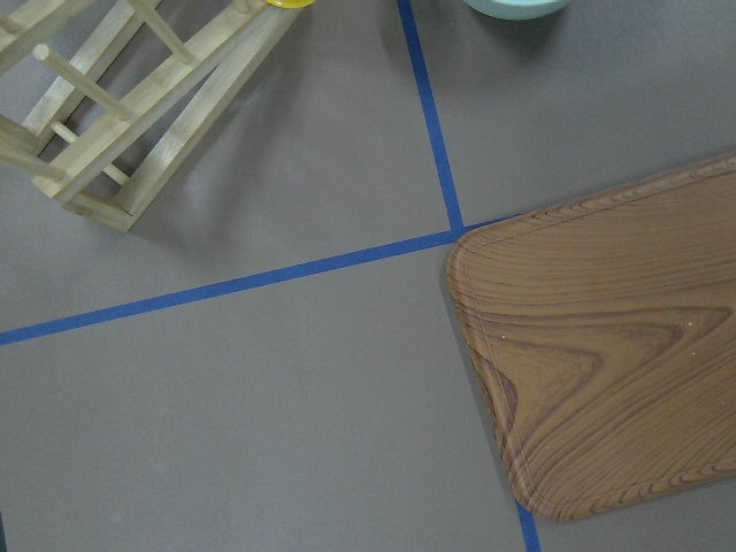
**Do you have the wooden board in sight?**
Yes

